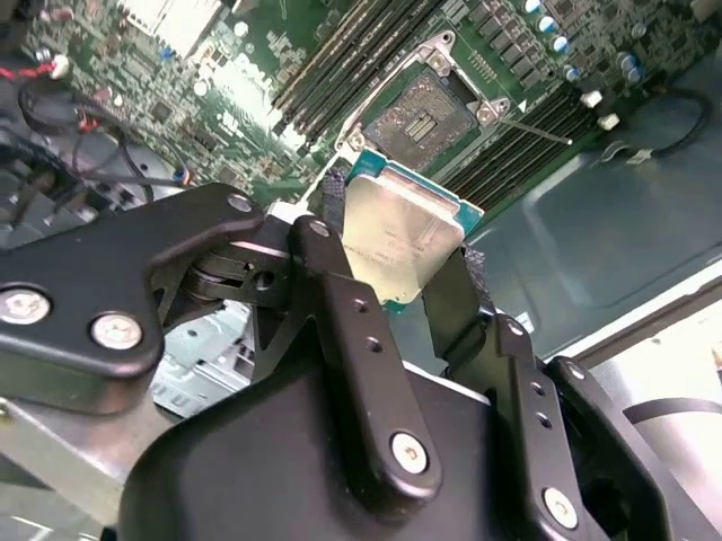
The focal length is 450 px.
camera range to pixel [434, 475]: 6.1 centimetres.
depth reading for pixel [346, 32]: 26.4 centimetres.
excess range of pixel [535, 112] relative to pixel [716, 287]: 10.6 centimetres.
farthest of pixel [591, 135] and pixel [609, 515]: Pixel [591, 135].
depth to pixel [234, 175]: 32.3 centimetres.
